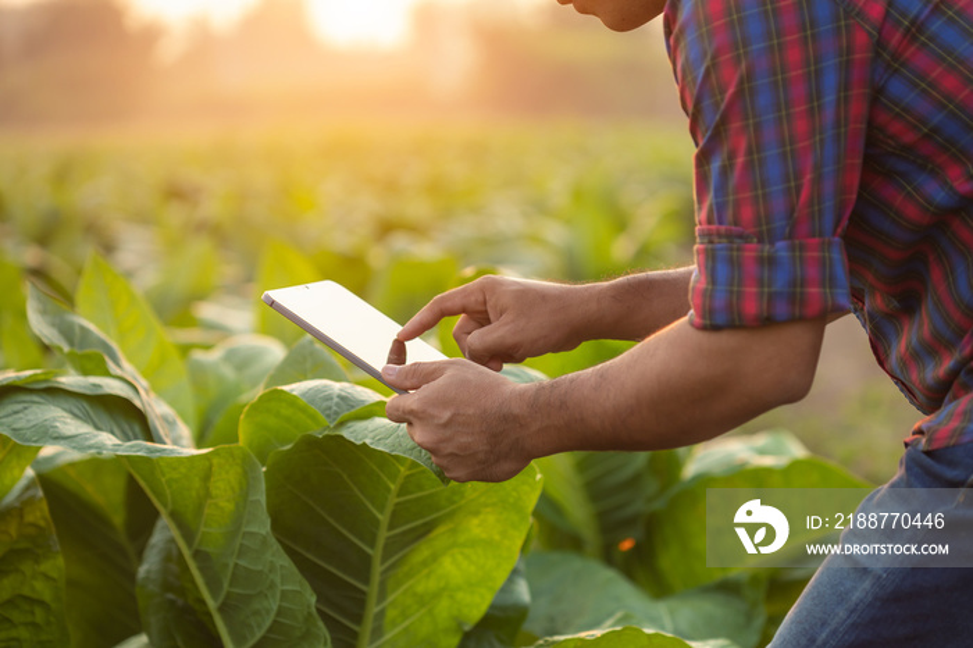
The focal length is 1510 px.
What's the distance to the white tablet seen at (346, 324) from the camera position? The depth is 132 centimeters.
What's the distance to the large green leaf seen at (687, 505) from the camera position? The depth is 164 centimeters.
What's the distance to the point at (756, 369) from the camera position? The depth is 105 centimeters.
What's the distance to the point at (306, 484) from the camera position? The depth is 128 centimeters.
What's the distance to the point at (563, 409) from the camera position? The depth is 111 centimeters.
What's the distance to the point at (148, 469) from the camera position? The depth is 121 centimeters.
